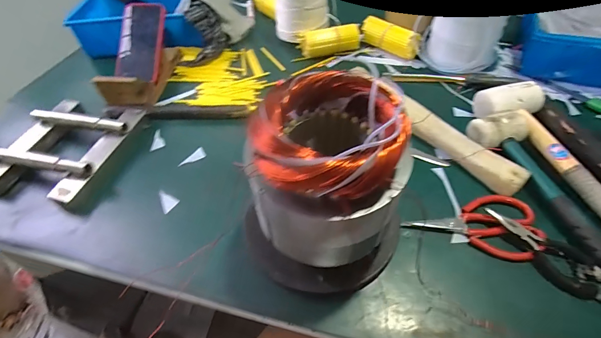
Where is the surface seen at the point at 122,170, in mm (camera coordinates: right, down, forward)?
(-277, 2, 504)

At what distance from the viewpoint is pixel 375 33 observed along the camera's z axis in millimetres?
671

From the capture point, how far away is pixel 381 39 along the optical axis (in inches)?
26.26

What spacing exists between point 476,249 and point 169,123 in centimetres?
51.5

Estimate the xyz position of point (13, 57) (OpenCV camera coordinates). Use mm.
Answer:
(-1122, -433, 1265)

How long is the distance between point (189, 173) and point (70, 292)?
0.567 m

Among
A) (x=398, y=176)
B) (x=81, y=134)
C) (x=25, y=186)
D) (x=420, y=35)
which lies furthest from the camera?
(x=420, y=35)

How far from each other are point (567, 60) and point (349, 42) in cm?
38.0

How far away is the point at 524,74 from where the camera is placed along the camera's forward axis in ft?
1.941

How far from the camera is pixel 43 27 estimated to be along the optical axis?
130.7 cm

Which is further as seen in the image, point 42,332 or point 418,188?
point 42,332

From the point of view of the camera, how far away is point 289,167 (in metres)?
0.259

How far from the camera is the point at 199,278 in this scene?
401 mm

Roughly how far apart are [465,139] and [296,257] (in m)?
0.299

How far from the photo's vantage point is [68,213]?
1.522 feet

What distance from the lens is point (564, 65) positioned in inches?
21.59

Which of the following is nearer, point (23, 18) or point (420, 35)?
point (420, 35)

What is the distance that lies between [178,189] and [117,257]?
0.120 metres

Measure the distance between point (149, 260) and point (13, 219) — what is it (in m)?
0.216

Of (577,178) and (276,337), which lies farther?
(276,337)

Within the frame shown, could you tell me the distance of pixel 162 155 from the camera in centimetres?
53.2

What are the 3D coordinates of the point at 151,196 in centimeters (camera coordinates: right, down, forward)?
(-21.8, 4.1, 47.4)

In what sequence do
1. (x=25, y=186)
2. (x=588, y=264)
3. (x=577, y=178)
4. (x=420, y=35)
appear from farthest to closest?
(x=420, y=35), (x=25, y=186), (x=577, y=178), (x=588, y=264)
